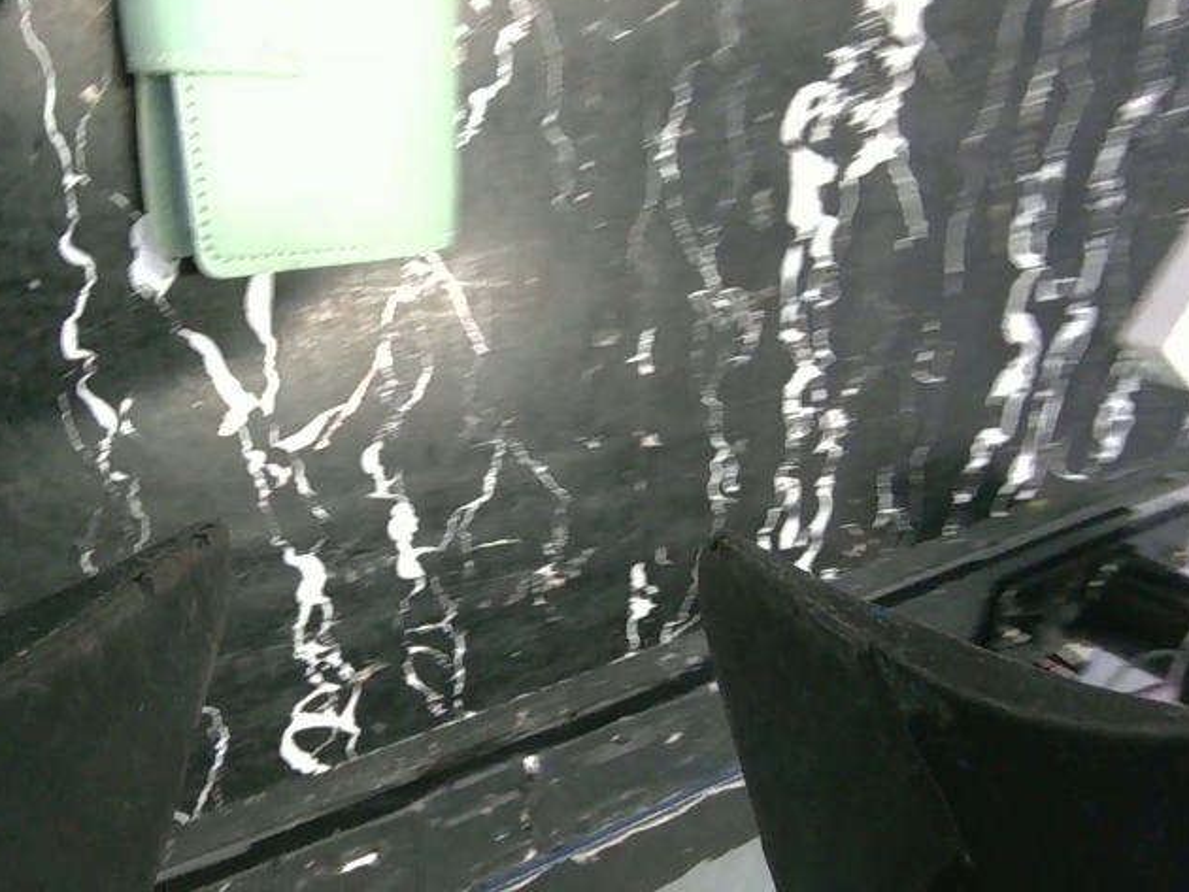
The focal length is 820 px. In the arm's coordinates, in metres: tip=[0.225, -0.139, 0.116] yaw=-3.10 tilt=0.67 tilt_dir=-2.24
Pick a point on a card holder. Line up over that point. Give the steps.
Card holder: pixel (291, 76)
Spot straight below the gripper: (302, 391)
Offset right in the picture ≈ -0.007 m
Offset up in the picture ≈ 0.080 m
Picture right, in the arm's axes = (cos(yaw), sin(yaw)) = (cos(-3.10), sin(-3.10)) = (-0.999, -0.042)
Picture up, in the arm's axes = (-sin(yaw), cos(yaw)) = (0.042, -0.999)
Move = offset right × picture right + offset up × picture up = -0.007 × (-0.999, -0.042) + 0.080 × (0.042, -0.999) = (0.010, -0.080) m
Goal = tip + move = (0.225, -0.139) + (0.010, -0.080) = (0.235, -0.219) m
Distance to move = √(0.010² + (-0.080)²) = 0.081 m
Lined up before moving (within 0.02 m)? 0.081 ≥ 0.02, so no
